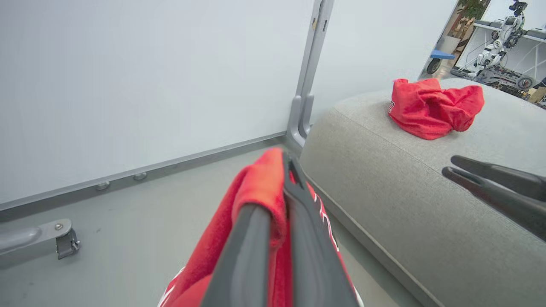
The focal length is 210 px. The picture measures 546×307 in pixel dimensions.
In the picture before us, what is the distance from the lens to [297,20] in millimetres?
628

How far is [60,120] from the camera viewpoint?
1.392ft

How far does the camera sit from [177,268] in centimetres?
47.3

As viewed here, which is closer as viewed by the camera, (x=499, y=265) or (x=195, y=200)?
(x=499, y=265)

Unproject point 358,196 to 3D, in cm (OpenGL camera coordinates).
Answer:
(19.6, -11.9, -48.6)

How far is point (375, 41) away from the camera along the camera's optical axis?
88.9cm

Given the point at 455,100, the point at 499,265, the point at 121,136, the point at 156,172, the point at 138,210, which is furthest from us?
the point at 156,172

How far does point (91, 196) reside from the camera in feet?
1.911

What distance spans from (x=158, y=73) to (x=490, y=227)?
71.6 cm

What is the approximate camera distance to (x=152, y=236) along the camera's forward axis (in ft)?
1.716

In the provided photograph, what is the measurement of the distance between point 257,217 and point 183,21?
1.748 ft

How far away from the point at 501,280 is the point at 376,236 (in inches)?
8.30

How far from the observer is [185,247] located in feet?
1.685

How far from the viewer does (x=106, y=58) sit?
16.29 inches

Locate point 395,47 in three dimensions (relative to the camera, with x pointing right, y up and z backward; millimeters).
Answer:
(591, 478, -1001)

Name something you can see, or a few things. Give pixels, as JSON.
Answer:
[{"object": "red cloth", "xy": [260, 187]}]

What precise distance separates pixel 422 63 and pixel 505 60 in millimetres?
1682

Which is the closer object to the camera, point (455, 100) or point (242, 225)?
point (242, 225)
